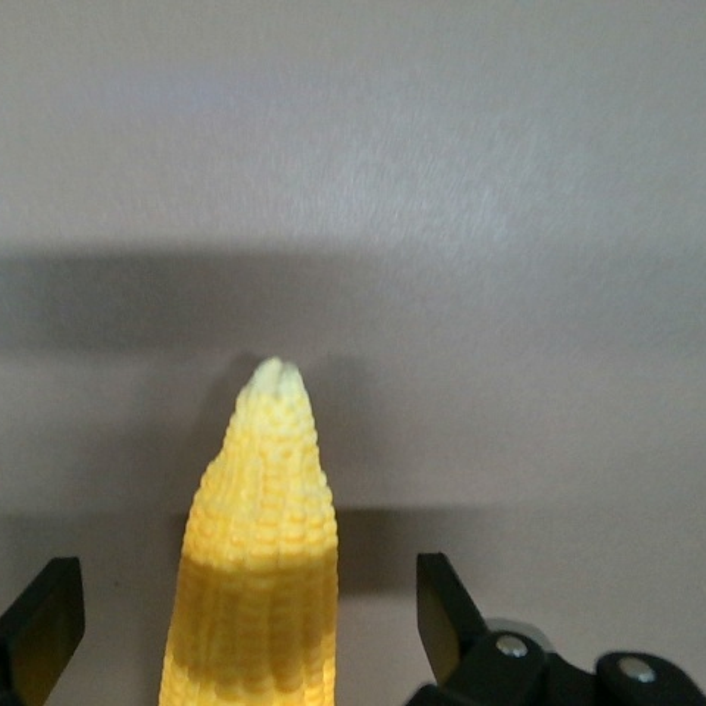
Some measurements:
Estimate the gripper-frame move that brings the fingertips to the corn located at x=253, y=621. right 0.2 centimeters; down 0.2 centimeters; back 2.7 centimeters
